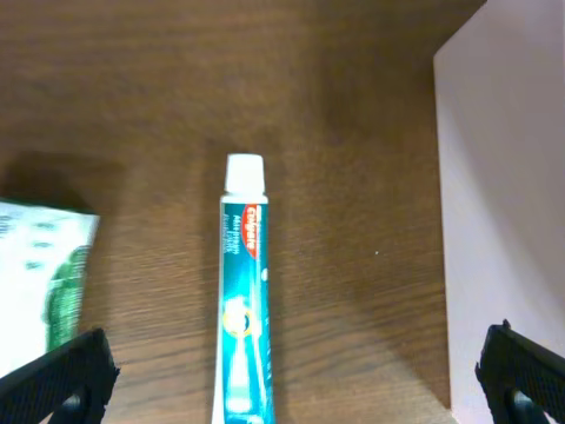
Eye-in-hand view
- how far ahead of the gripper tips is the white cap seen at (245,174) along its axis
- about 10 cm
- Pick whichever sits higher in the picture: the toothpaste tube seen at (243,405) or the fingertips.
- the fingertips
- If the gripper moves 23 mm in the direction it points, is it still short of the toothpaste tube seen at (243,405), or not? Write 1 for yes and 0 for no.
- 1
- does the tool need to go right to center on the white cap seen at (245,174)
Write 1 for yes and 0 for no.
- 0
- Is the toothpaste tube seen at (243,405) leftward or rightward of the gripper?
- left
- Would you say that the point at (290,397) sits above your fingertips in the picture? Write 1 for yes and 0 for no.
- 0
